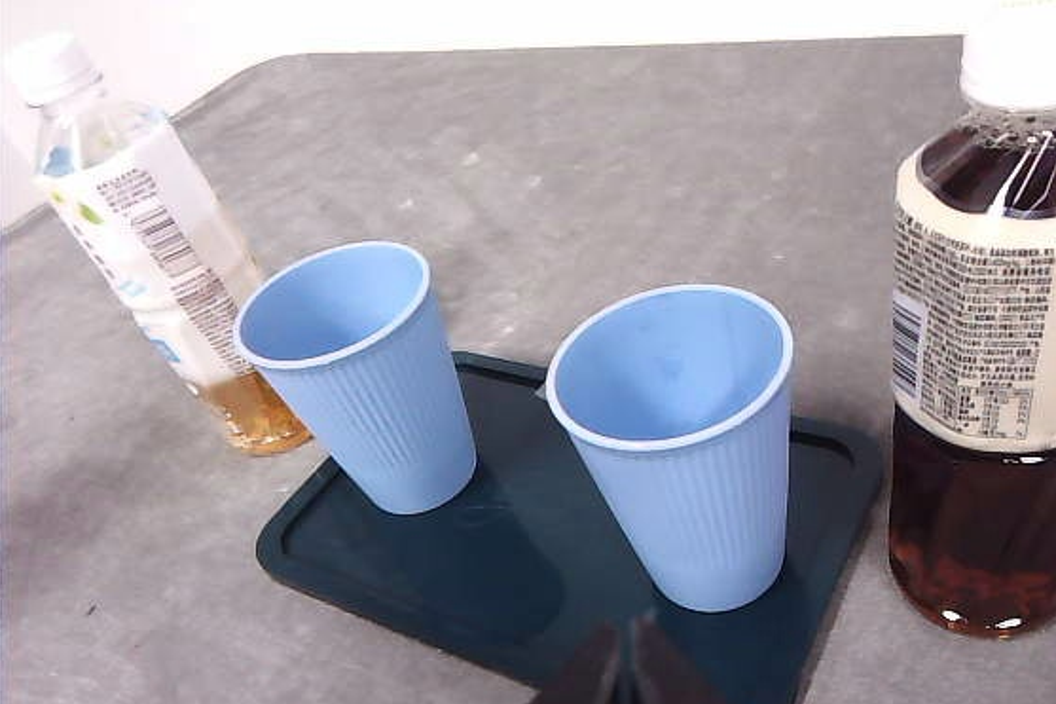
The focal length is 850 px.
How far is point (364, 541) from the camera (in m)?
0.400
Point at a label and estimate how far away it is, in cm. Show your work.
Location: (143, 211)
Edges: (107, 159), (244, 373)
Span in pixels = √((244 − 107)² + (373 − 159)²) = 254 px
Actual span ≈ 11.2 cm
Distance from the camera = focal length × actual span / span in pixels = 850 × 11.2 / 254 = 37.5 cm
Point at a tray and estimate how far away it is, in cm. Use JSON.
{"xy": [501, 579], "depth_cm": 36.7}
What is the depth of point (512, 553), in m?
0.376
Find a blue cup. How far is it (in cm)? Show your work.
Location: (328, 315)
Edges: (295, 264), (473, 465)
Span in pixels = √((473 − 295)² + (465 − 264)²) = 268 px
Actual span ≈ 11.9 cm
Distance from the camera = focal length × actual span / span in pixels = 850 × 11.9 / 268 = 37.7 cm
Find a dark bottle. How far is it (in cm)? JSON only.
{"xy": [1028, 209], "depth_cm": 19.4}
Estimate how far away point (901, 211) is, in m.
0.216
